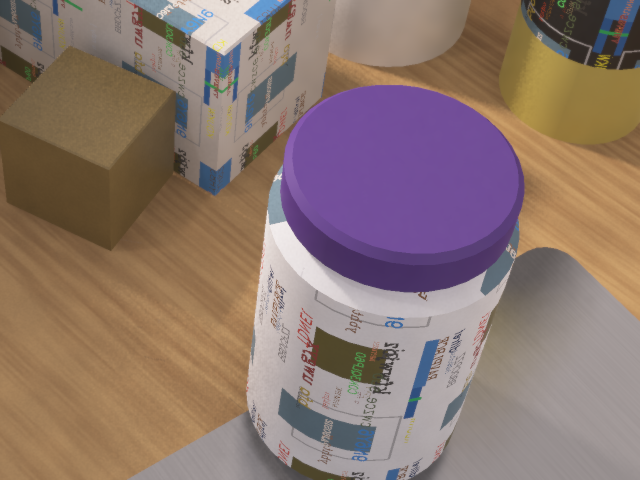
If I'm looking through this camera, how far away is the point at (345, 207)? (in metres)
0.326 metres
what's the real distance the cube at (88, 146) to the jar at (379, 280)
(in metres)
0.142 metres
Work out which of the jar at (379, 280) and the cube at (88, 146) is closer to the camera.
The jar
